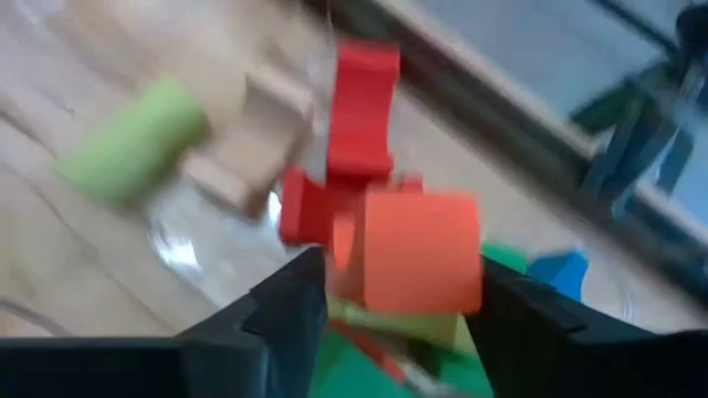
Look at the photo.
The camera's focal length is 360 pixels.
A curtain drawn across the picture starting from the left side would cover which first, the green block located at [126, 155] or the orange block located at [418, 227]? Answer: The green block.
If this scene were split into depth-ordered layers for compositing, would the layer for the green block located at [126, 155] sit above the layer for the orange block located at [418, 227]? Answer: No.
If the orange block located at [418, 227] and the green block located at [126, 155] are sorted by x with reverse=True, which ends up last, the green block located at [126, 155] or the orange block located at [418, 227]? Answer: The green block.
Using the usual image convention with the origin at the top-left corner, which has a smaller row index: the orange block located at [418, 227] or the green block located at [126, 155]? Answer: The green block.
